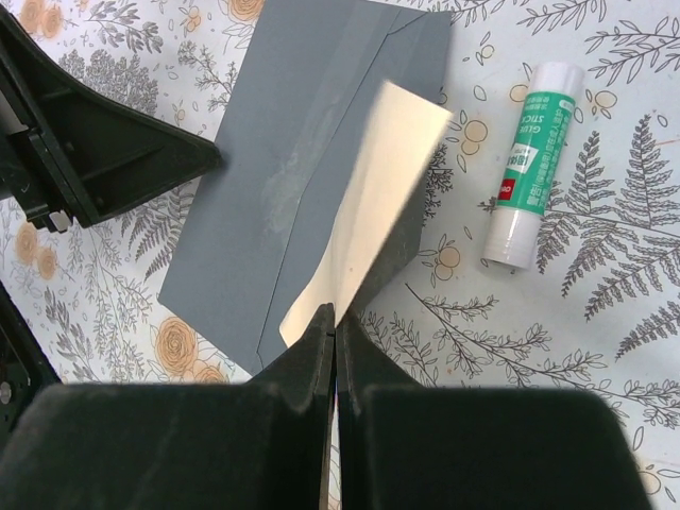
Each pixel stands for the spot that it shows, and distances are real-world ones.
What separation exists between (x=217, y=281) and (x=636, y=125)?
0.760 ft

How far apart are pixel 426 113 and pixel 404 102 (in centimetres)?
1.3

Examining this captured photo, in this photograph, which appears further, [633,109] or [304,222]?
[304,222]

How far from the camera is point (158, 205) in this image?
0.296 m

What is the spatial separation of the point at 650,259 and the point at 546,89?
0.255 feet

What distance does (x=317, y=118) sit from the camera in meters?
0.236

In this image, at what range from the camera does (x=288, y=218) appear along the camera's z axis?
24.2 centimetres

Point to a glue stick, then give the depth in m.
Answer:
(528, 159), 0.165 m

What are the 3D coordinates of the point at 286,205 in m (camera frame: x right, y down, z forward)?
(-0.031, -0.031, 0.243)

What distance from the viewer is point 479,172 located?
193 mm

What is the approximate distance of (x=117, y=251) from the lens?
0.316 m

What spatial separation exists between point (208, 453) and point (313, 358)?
0.065 meters

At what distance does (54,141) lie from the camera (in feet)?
0.637

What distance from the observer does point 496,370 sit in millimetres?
185

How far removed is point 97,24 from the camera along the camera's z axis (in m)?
0.344

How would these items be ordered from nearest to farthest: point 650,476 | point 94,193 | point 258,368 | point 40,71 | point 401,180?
point 401,180 → point 650,476 → point 40,71 → point 94,193 → point 258,368

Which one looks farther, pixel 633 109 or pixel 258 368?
pixel 258 368

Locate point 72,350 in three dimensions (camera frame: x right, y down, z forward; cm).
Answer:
(-21.9, 7.4, 33.9)
